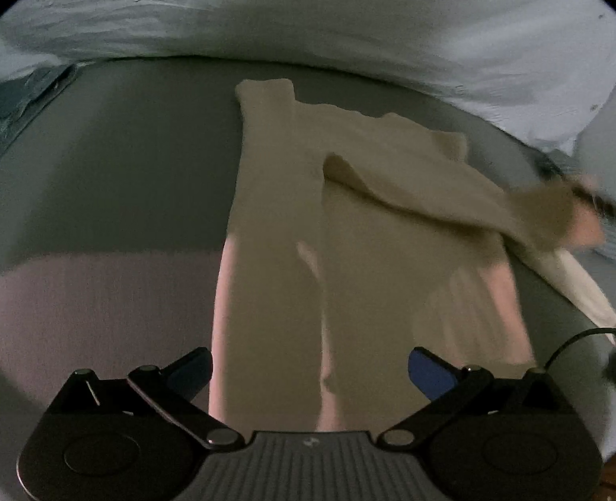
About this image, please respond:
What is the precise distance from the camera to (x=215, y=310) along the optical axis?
7.51 inches

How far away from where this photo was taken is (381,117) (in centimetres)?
39.6

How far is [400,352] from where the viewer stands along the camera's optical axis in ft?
0.65

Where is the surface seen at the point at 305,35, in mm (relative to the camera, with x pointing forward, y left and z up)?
(398, 7, 353)

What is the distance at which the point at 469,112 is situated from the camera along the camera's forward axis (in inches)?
21.45

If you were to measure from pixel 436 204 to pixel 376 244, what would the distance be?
97mm

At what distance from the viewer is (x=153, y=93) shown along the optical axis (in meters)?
0.34

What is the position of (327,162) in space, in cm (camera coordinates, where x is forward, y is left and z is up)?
(28.4, -1.9, 8.6)

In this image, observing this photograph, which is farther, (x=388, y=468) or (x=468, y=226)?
(x=468, y=226)

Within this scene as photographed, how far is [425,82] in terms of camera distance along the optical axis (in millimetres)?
489

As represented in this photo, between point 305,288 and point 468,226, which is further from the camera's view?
point 468,226

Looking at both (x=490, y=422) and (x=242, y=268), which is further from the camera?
(x=242, y=268)

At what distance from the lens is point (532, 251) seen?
0.966 feet

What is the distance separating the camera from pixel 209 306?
194 mm

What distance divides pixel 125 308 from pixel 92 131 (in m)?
0.26

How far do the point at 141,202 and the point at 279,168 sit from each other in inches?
5.14

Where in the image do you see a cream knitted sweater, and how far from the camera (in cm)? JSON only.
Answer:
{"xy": [278, 213], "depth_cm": 24.1}

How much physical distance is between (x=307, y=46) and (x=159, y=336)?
479 mm

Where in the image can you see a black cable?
[570, 340]
